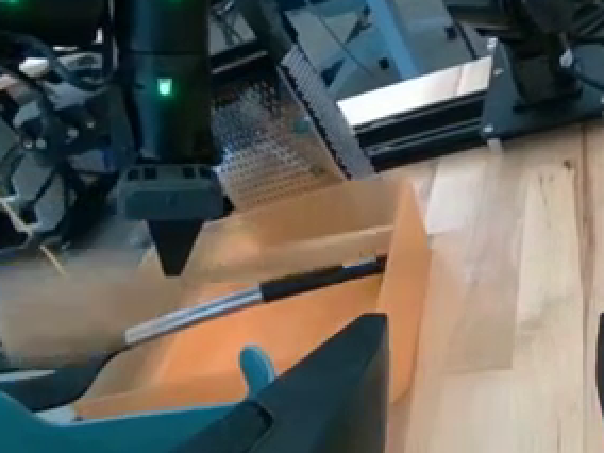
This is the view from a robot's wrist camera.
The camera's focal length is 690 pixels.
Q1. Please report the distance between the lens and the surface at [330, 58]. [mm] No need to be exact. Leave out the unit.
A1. 3215

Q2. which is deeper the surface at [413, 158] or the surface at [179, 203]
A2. surface at [413, 158]

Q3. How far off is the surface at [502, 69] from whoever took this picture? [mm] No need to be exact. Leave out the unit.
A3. 673

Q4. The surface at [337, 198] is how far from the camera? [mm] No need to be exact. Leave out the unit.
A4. 566

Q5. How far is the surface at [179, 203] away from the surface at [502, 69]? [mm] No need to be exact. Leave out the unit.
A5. 404

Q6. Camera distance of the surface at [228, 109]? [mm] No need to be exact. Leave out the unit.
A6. 582

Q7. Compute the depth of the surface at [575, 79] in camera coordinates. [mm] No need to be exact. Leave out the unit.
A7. 588

